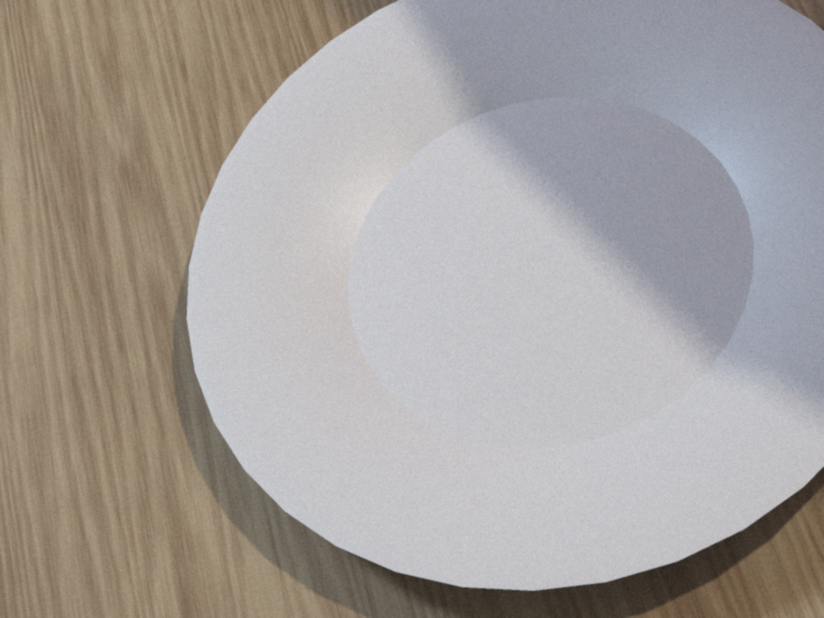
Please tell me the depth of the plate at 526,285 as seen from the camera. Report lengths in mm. about 389 millimeters
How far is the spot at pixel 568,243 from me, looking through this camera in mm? about 392 millimeters
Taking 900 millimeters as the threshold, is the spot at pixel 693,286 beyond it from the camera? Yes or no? no
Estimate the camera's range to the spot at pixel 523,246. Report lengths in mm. about 395 millimeters
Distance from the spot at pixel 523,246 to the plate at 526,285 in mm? about 11 millimeters
